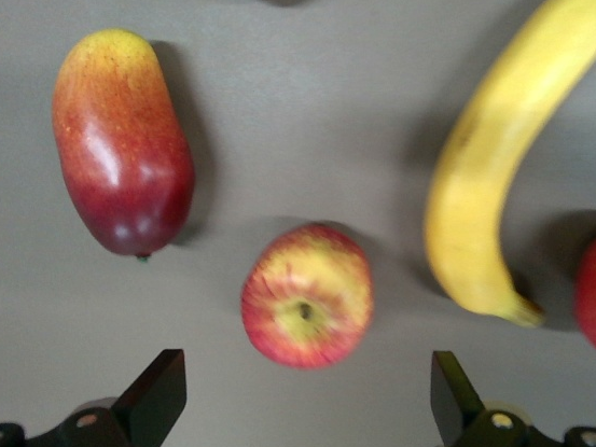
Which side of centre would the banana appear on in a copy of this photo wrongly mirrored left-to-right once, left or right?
Left
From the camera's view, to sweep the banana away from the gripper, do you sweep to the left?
No
